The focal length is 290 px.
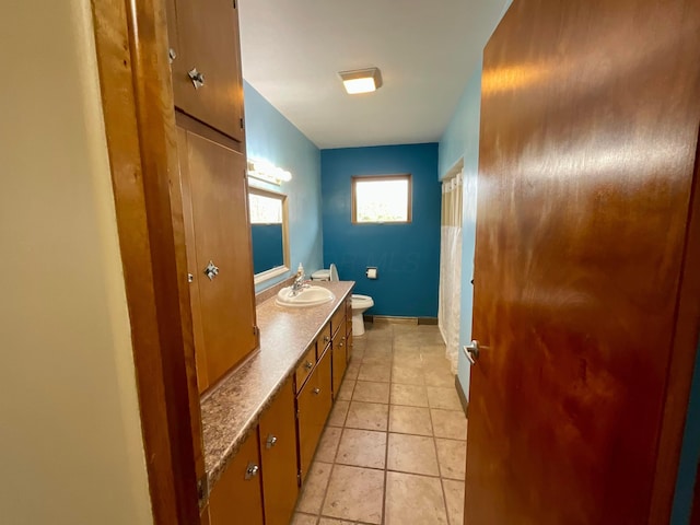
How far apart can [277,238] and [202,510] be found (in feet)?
7.45

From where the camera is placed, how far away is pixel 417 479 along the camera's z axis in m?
1.66

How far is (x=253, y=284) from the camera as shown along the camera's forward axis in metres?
1.35

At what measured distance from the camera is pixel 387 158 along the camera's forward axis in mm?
3891

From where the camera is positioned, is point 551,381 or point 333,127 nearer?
point 551,381

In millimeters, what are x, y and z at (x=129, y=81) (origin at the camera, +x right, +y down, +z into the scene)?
(-318, -261, 415)

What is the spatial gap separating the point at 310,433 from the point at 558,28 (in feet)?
6.16

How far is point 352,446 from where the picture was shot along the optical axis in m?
1.89

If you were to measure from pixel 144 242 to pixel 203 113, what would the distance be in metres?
0.75

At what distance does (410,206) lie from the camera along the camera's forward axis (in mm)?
3928

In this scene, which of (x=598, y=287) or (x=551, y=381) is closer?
(x=598, y=287)

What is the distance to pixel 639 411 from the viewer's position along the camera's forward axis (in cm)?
44

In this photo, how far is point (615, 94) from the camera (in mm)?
473

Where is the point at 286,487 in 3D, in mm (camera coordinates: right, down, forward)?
(-285, 1000, 1281)

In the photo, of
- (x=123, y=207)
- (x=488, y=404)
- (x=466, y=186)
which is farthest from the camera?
(x=466, y=186)

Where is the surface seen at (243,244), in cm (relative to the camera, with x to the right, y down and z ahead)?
(-46, -8, 125)

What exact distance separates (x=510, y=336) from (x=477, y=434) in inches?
20.3

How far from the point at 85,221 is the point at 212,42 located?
926mm

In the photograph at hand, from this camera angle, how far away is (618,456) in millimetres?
479

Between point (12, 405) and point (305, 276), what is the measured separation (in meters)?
3.04

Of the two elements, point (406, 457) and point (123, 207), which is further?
point (406, 457)

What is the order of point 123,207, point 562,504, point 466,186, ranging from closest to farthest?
point 123,207, point 562,504, point 466,186

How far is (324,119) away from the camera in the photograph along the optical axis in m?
2.91
